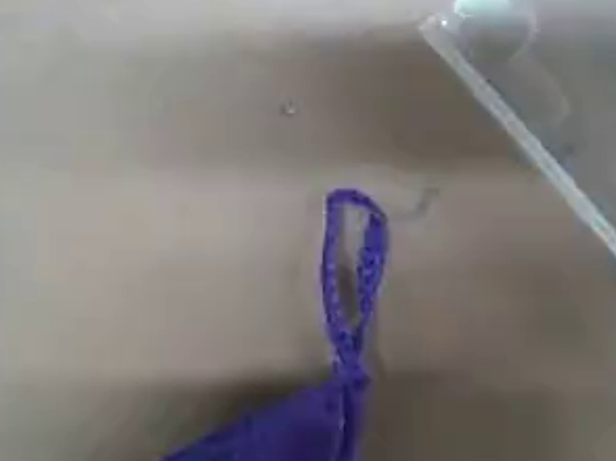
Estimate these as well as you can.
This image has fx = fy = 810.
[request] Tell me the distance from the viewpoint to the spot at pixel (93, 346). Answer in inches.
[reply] Roughly 8.2 in from the viewpoint.
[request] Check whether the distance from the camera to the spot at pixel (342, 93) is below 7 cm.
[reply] no
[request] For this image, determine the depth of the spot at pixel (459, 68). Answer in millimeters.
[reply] Depth: 177 mm.
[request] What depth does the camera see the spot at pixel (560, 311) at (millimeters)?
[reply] That's 189 mm.
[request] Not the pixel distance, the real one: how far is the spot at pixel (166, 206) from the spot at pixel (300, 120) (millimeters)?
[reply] They're about 39 mm apart.
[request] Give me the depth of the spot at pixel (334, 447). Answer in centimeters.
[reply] That's 20.4 cm.
